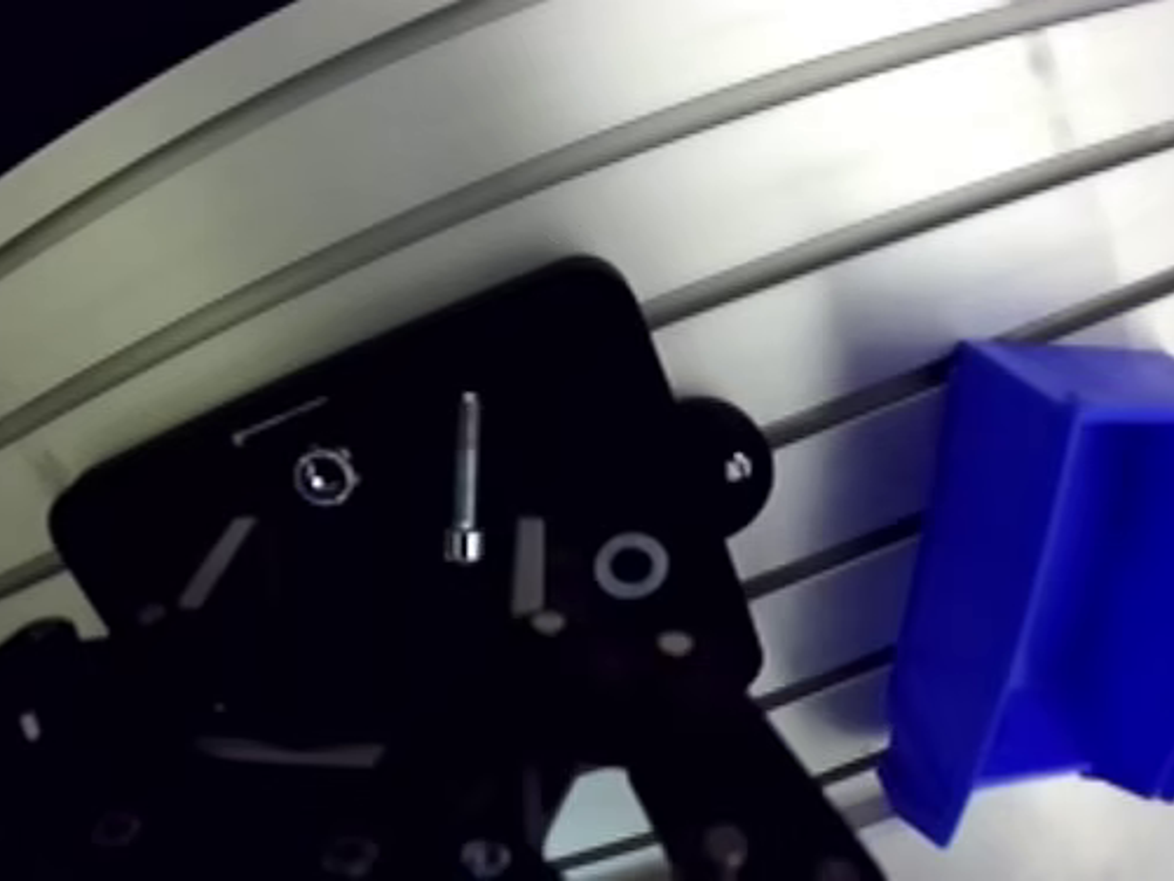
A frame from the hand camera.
1. Find a blue bin. Give the pixel, then the depth in centimetres. (Use "absent" if it's out of view.)
(1086, 586), 30 cm
2. Locate the slotted desk with one point. (Use "absent" if it's out of view.)
(828, 186)
3. What's the camera depth reading for the hex nut? [centimetres]
(Use "absent" if it's out of view.)
~26 cm
